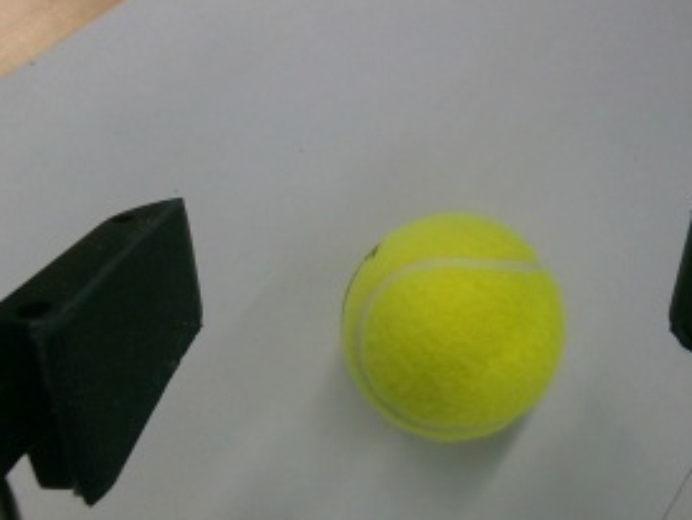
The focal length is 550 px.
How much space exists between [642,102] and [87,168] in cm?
24.1

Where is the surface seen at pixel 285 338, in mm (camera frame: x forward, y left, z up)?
(197, 21, -28)

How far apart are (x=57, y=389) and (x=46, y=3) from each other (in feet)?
0.94

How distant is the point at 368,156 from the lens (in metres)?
0.23

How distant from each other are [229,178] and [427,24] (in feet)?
0.40

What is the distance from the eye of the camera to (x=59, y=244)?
21.1cm

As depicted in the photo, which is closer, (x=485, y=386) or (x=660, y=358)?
(x=485, y=386)

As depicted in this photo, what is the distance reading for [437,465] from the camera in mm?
180

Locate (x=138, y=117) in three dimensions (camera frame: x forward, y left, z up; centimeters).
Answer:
(23.4, 8.4, 5.8)

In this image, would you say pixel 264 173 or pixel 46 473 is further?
pixel 264 173

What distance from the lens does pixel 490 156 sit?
0.23 m

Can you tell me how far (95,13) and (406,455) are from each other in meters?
0.26

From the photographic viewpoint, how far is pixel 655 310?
8.03 inches

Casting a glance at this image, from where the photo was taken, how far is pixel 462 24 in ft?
0.86

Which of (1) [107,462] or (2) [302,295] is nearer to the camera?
(1) [107,462]

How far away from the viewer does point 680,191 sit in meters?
0.23

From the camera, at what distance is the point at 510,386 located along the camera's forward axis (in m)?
0.14
